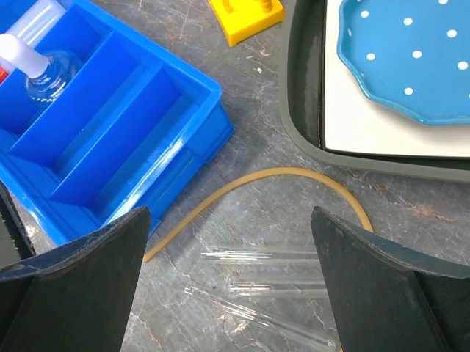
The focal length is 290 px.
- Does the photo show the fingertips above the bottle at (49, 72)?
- No.
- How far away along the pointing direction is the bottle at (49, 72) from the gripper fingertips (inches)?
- Roughly 8.6 inches.
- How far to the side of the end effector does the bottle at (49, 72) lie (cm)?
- Roughly 20.5 centimeters to the left for the bottle at (49, 72).
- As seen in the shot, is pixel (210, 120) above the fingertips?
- Yes.
